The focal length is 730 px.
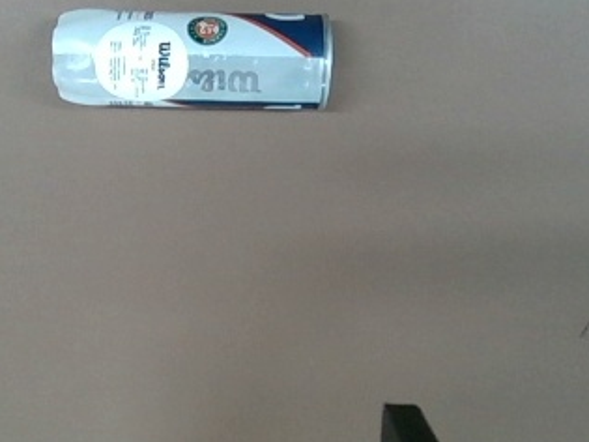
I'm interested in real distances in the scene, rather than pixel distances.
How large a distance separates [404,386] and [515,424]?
112 millimetres

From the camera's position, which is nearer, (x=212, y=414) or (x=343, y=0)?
(x=343, y=0)

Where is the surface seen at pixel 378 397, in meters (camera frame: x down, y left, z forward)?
(0.162, -0.075, 0.694)

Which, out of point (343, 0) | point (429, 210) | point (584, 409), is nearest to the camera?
point (343, 0)

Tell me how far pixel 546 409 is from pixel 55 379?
457 mm

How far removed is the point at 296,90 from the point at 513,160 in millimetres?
217

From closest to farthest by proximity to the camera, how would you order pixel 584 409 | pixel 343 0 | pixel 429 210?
pixel 343 0
pixel 429 210
pixel 584 409

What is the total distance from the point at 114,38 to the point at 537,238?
40.7 centimetres

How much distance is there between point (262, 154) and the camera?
62.8 centimetres

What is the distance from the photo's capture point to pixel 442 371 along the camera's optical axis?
69.4 cm

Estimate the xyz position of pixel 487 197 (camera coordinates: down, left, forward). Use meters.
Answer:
(-0.022, -0.167, 0.658)

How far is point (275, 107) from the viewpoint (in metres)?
0.58

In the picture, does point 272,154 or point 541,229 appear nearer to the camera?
point 272,154

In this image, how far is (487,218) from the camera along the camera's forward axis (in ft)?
2.17

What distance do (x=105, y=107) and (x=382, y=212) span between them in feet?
0.85

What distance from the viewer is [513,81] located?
2.085 ft

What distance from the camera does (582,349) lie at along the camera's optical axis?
2.302 ft

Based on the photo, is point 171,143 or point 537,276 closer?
point 171,143

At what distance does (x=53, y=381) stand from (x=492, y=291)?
40.8 centimetres

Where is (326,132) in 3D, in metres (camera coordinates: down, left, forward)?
(-0.077, -0.026, 0.630)

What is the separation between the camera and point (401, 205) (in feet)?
2.14

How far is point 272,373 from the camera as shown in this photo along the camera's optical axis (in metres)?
0.68

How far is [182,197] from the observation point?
0.63 meters
